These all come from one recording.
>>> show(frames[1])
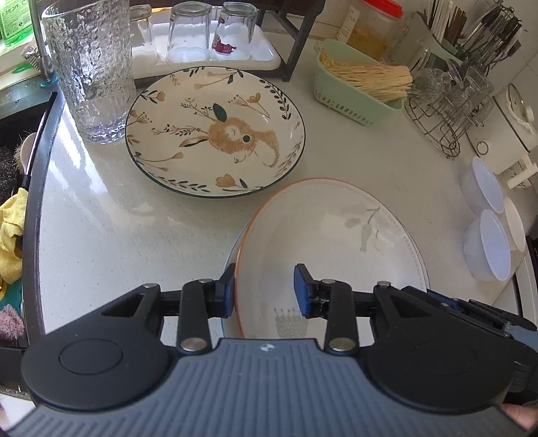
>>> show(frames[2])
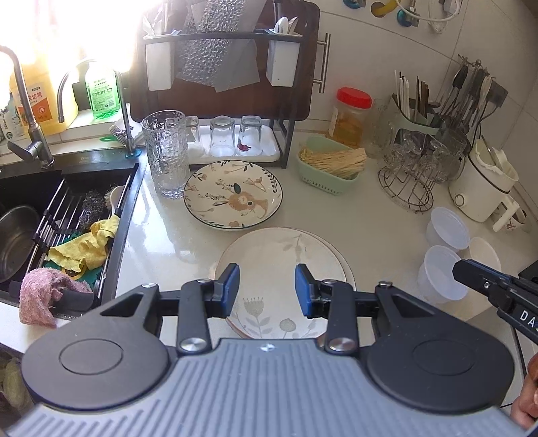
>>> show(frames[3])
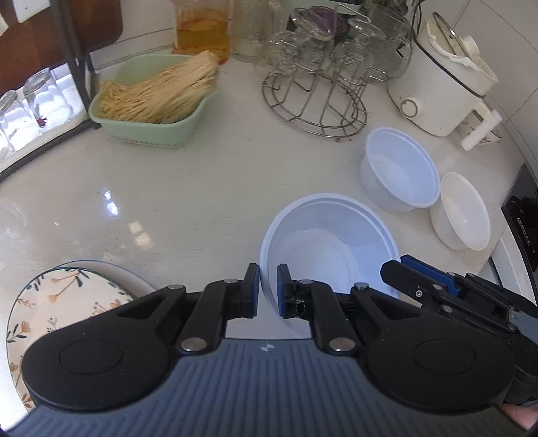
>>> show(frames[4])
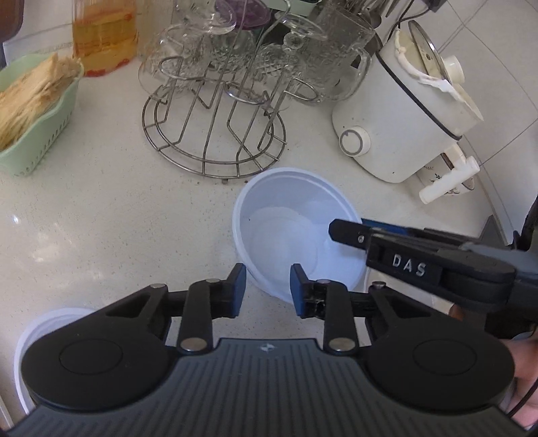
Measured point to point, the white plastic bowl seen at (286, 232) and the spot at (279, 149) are 106 mm apart.
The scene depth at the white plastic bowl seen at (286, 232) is 237 mm.
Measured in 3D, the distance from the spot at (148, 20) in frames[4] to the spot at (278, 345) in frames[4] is 367 mm.
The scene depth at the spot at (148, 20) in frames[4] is 230 mm.
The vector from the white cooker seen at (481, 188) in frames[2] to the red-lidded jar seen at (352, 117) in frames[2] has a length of 402 mm.
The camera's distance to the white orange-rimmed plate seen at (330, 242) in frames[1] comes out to 216 mm.
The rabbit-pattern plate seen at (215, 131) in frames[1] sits 253 mm from the camera.
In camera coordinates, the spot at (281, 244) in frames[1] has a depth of 193 mm.
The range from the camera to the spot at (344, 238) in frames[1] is 219 mm.
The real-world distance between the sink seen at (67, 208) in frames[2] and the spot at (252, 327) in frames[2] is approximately 571 mm.
